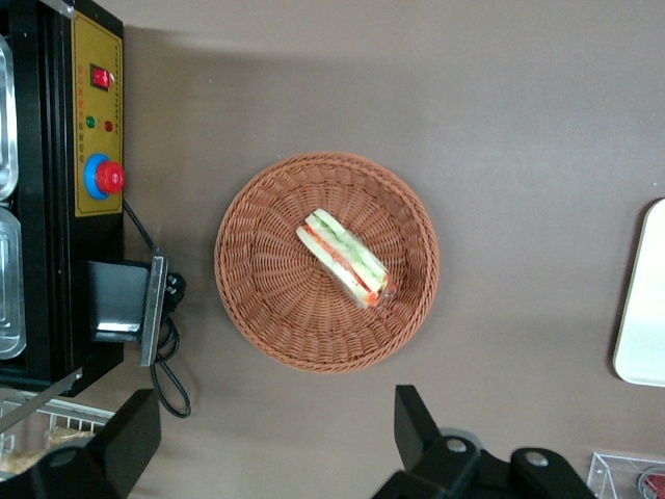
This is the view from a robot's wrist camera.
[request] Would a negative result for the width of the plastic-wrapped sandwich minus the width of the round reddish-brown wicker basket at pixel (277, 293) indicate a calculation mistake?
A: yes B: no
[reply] B: no
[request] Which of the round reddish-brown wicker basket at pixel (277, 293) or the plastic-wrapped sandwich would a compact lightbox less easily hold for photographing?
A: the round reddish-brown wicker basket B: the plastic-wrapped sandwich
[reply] A: the round reddish-brown wicker basket
